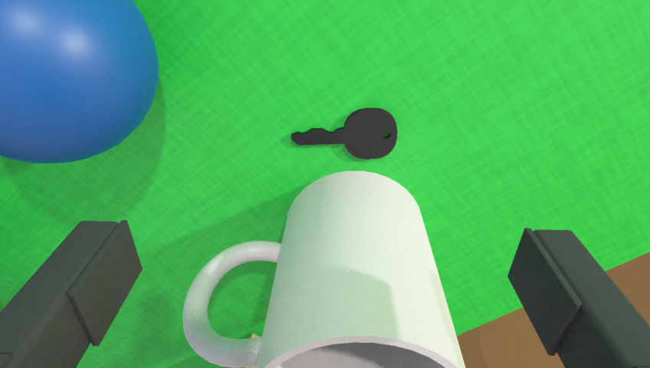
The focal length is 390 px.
[INFO] hand lateral shift for the ball at pixel column 72, row 77: 75 millimetres to the left.
[INFO] gripper advance to level with the mug at pixel column 338, row 285: 16 millimetres.
[INFO] the surface at column 254, row 4 L/R of the gripper: Left.
[INFO] estimated depth of the key at pixel column 357, row 134: 188 millimetres.
